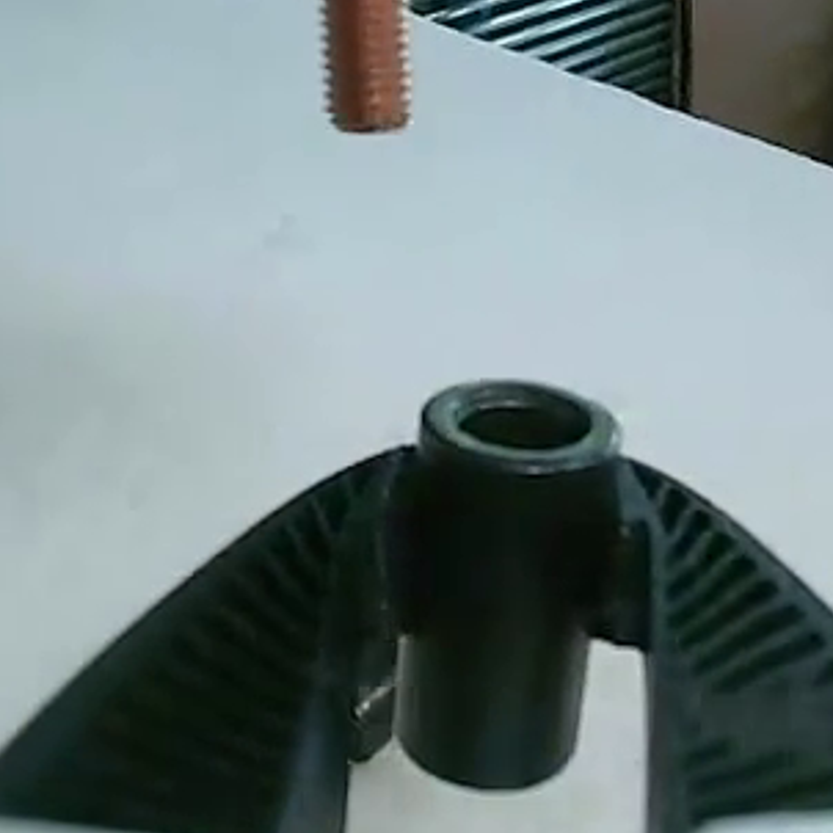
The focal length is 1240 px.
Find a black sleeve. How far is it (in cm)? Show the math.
Position in the image: (500, 666)
Endpoints: (517, 382), (517, 787)
Size in the image = 787 - 382 = 405 px
True size ≈ 4.3 cm
Depth = focal length · true size / size in the image = 1240 · 4.3 / 405 = 13.2 cm
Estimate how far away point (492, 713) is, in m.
0.13
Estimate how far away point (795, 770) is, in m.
0.09
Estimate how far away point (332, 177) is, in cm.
46.4
